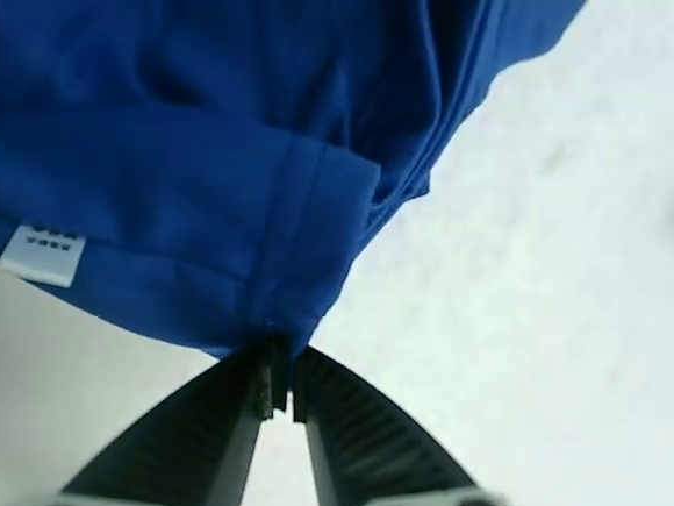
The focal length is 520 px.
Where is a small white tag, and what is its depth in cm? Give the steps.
Pixel: (40, 255)
Edge pixels: (7, 246), (77, 264)
Span in pixels = sqrt((77 - 7)^2 + (264 - 246)^2) = 72 px
True span: about 1.8 cm
Depth = focal length * true span / span in pixels = 520 * 1.8 / 72 = 13.0 cm
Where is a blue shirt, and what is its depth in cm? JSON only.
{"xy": [228, 145], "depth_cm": 13.2}
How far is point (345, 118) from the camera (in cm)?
13.0
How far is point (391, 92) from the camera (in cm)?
12.7
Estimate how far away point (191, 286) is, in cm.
14.3
